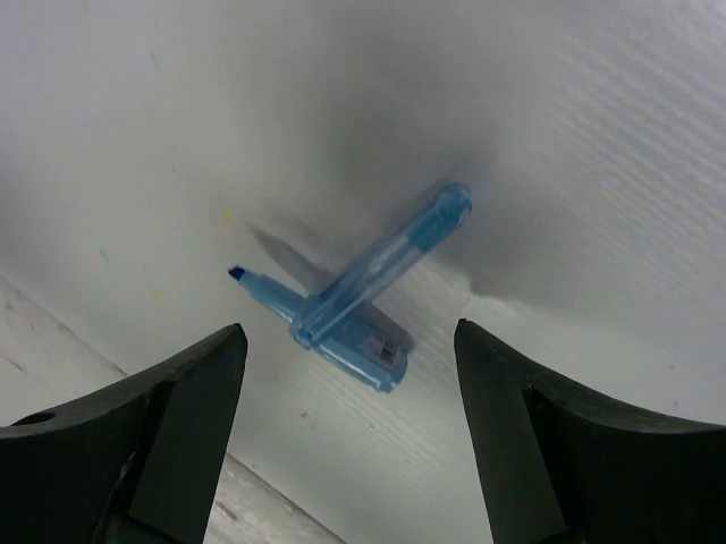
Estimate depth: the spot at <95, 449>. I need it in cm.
6.7 centimeters
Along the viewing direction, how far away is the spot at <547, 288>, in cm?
15.2 centimeters
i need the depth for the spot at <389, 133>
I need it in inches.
5.8 inches
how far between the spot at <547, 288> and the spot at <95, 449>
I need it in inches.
5.3 inches
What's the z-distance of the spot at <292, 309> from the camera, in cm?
17.6 centimeters
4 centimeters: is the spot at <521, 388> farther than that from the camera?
yes
